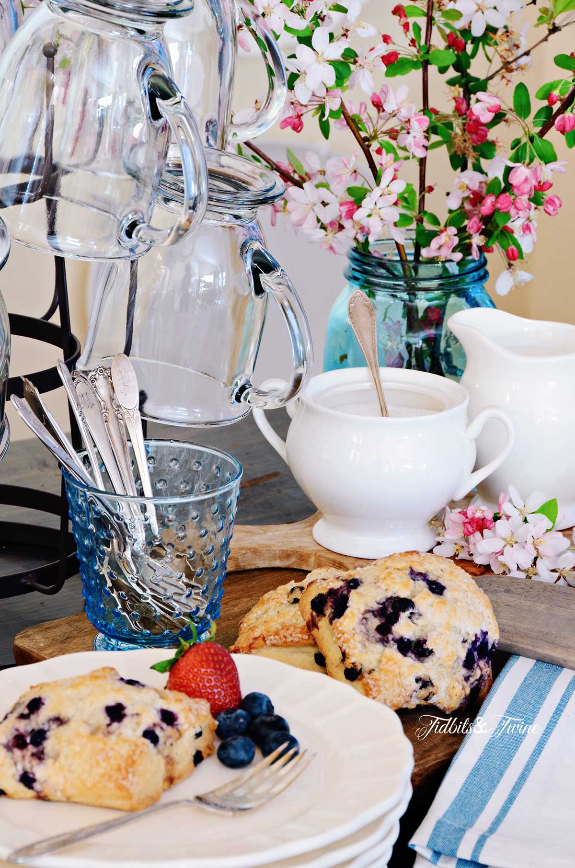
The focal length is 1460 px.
Distance of the blue hobnail glass at [162, 560] from the lens? Use a full sentence.
The camera is separated from the blue hobnail glass at [162, 560] by 70.6 cm.
Determine the distance from the blue hobnail glass at [162, 560] to the blue mason jar at [406, 310]. Use a full sentence.
Between the blue hobnail glass at [162, 560] and the blue mason jar at [406, 310], the distance is 27.0 cm.
In this picture, how far from the camera is the white ceramic sugar bowl at [383, 457]? Use a full sentence.
From the lens, the white ceramic sugar bowl at [383, 457] is about 78.4 cm away.
Is it the case that the blue mason jar at [406, 310] is closer to the camera than point [573, 697]? Write 1 for yes and 0 for no.
0
What's the range from the camera to point [159, 701]? Use a full sentence.
Judging by eye, point [159, 701] is 58.5 cm from the camera.
How far does the camera sit from point [530, 664]? Use a full sentence.
From the lens, point [530, 664] is about 69.9 cm away.
distance from camera to point [154, 526]? Use a full sentence.
The distance from the camera to point [154, 526] is 69.1 cm.
